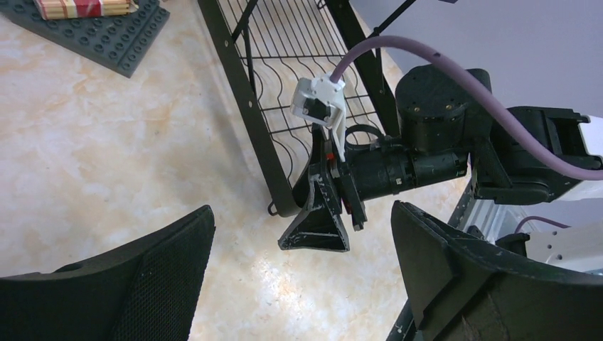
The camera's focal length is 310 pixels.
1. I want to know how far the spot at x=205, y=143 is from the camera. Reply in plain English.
Approximately 42 cm.
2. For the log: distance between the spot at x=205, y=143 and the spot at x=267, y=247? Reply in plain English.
Approximately 17 cm.
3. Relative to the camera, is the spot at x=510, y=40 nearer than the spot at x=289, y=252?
no
